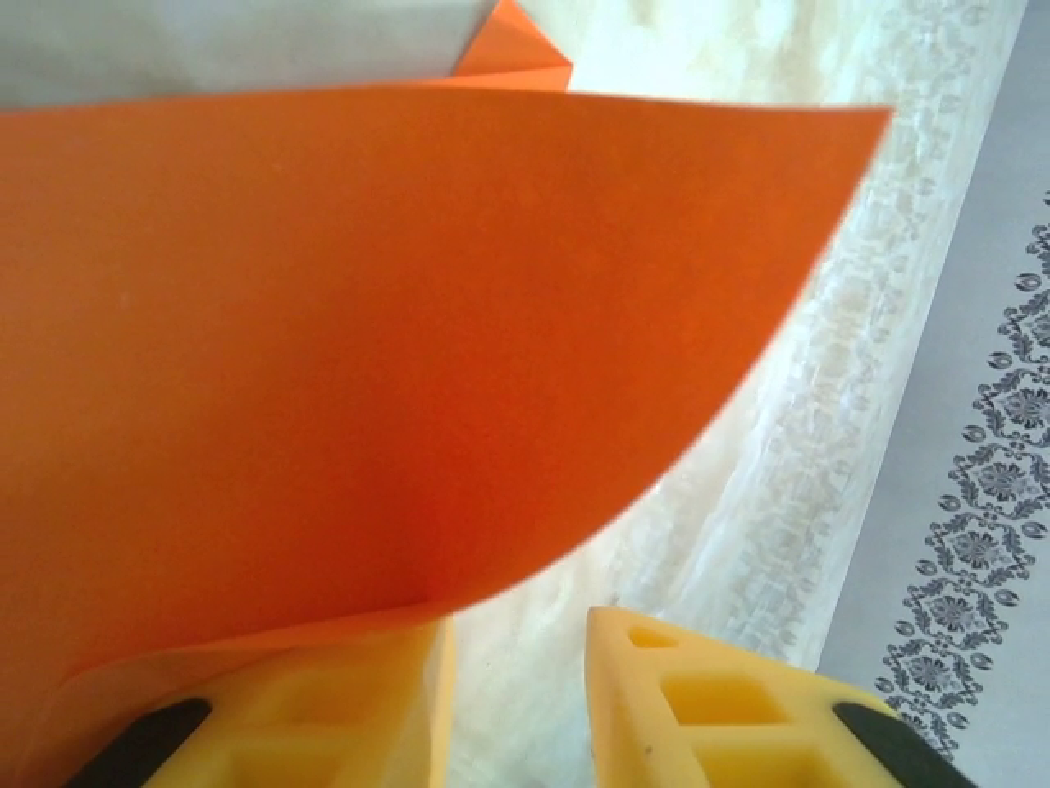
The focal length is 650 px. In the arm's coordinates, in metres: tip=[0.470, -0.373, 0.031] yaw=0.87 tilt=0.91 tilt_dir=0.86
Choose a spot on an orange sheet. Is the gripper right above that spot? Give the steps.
Orange sheet: pixel (214, 361)
Where the gripper would land: (461, 599)
Gap right in the image ≈ -0.029 m
Gap up in the image ≈ 0.049 m
Image right, in the arm's axes = (cos(yaw), sin(yaw)) = (cos(0.87), sin(0.87)) = (0.645, 0.764)
Image up, in the arm's axes = (-sin(yaw), cos(yaw)) = (-0.764, 0.645)
Move = gap right × image right + gap up × image up = -0.029 × (0.645, 0.764) + 0.049 × (-0.764, 0.645) = (-0.056, 0.009) m
Target = tip + move = (0.470, -0.373) + (-0.056, 0.009) = (0.414, -0.364) m
Length of the move = √((-0.056)² + 0.009²) = 0.057 m
Lined up (within 0.02 m)? 0.057 ≥ 0.02, so no
